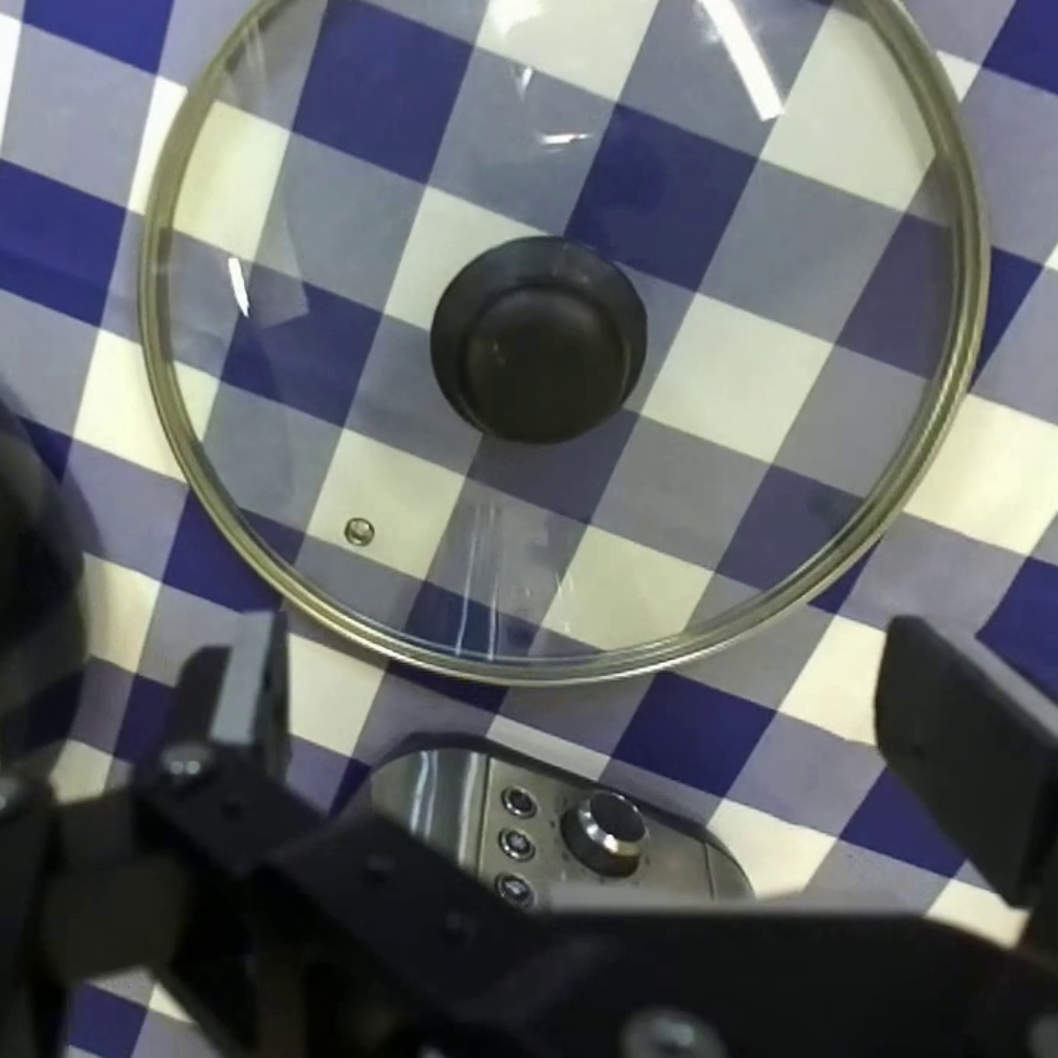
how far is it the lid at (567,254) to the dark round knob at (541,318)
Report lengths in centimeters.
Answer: 2.3 cm
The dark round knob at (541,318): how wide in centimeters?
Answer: 5.7 cm
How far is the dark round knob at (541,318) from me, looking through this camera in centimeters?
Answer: 27.8 cm
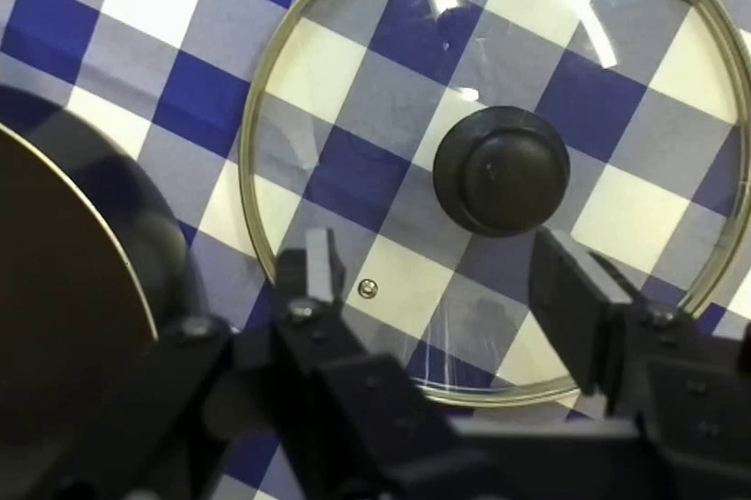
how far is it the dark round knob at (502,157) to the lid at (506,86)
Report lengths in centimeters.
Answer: 6.0 cm
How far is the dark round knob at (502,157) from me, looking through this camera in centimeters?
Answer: 28.4 cm
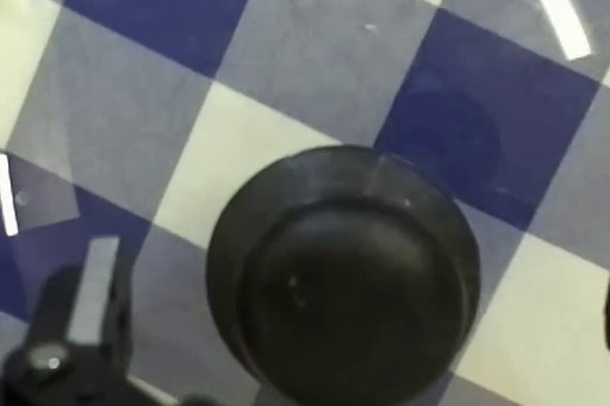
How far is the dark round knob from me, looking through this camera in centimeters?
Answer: 17.2 cm
